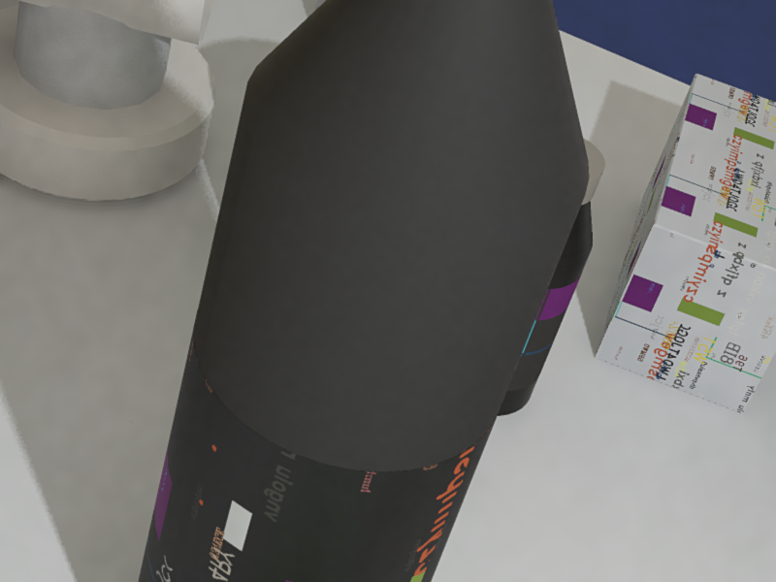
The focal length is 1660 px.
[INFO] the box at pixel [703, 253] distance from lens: 27 inches
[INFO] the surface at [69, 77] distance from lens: 28 inches
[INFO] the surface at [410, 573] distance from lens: 19 inches
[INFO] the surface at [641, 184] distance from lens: 33 inches
